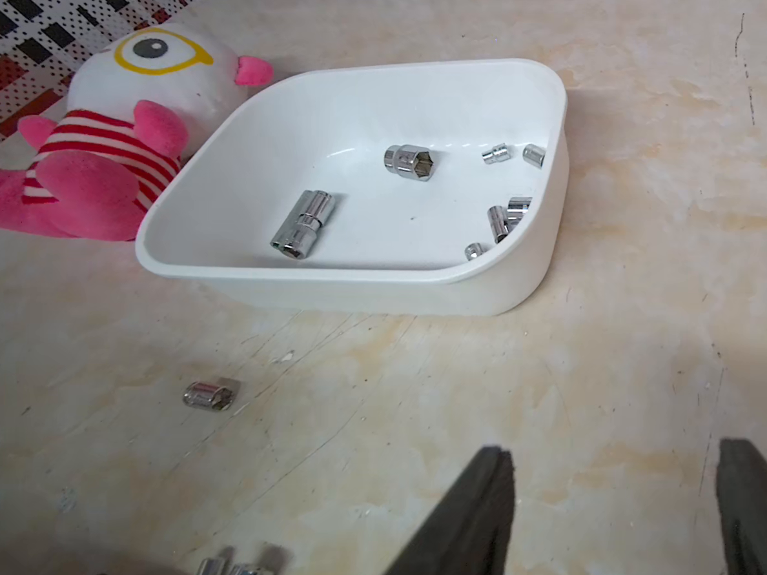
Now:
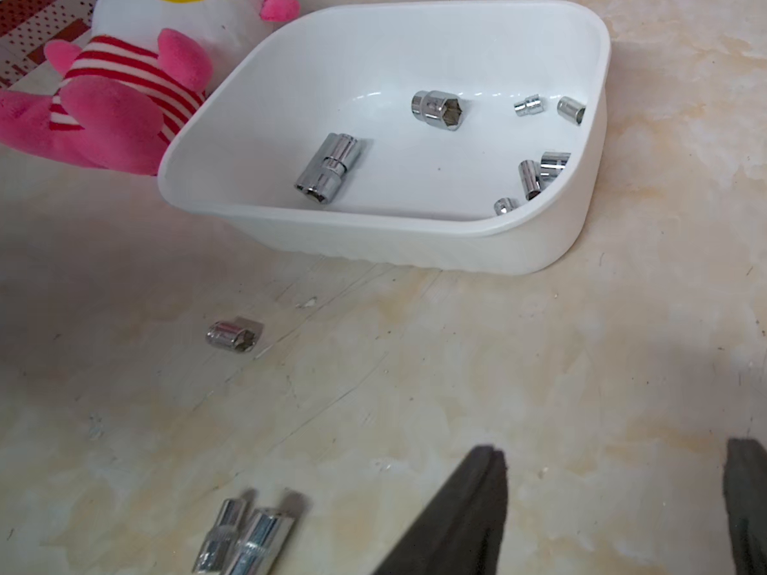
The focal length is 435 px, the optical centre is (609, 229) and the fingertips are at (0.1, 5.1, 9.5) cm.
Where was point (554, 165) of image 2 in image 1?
[520, 209]
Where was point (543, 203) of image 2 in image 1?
[510, 245]
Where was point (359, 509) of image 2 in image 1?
[339, 557]
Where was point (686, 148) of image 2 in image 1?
[644, 186]
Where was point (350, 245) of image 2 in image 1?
[326, 298]
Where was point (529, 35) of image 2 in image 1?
[492, 91]
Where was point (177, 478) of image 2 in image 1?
[152, 544]
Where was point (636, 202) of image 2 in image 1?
[599, 239]
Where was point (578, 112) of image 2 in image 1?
[541, 158]
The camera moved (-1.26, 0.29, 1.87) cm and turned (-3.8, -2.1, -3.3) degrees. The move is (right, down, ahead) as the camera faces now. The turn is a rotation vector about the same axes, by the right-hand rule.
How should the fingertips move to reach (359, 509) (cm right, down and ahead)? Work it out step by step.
Same point in image 1: (339, 557)
Lens distortion: small, but non-square pixels can throw off triangulation
Depth by eye ≈ 20.0 cm
Right of the camera ≈ -11.5 cm
Down from the camera ≈ 12.0 cm
From the fingertips = (right, down, depth) - fingertips = (-11.5, 12.0, 20.0) - (0.1, 5.1, 9.5) = (-11.6, 6.9, 10.5) cm
Is that point where the fingertips would close? no
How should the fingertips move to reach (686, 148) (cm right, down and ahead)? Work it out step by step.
Same point in image 1: (644, 186)
Lens distortion: small
Without the rotation = (644, 186) rotated by (3.8, 2.1, 3.3) degrees = (664, 159)
Shift in x = 664 - 686 = -22 px
Pixels from centre = 664 - 609 = 55 px
Depth = (focal length * move right - pixels from centre * move ahead) / shift = (435 * (-1.26) - 55 * 1.87) / (-22) = (-548.1 - 102.85) / (-22) = -650.95 / (-22) = 29.6 cm
Right of the camera ≈ 5.3 cm
Down from the camera ≈ -5.1 cm
From the fingertips = (right, down, depth) - fingertips = (5.3, -5.1, 29.6) - (0.1, 5.1, 9.5) = (5.2, -10.2, 20.1) cm
Is that point where the fingertips would close? no
